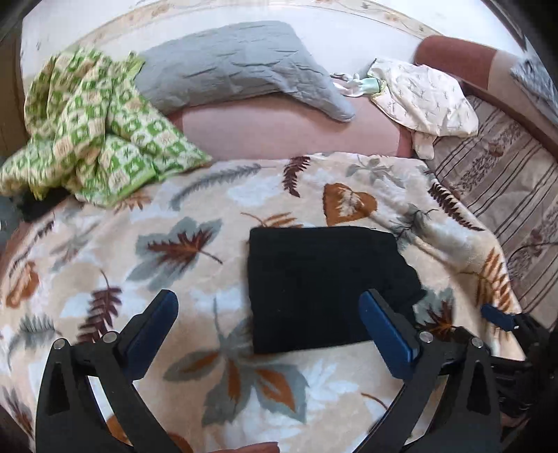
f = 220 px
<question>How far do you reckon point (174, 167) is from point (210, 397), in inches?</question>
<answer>17.1</answer>
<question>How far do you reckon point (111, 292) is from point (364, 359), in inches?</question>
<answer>13.5</answer>
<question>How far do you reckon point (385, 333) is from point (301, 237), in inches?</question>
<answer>7.6</answer>
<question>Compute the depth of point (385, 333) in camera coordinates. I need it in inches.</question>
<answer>3.0</answer>
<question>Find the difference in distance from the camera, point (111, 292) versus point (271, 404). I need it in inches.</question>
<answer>3.1</answer>
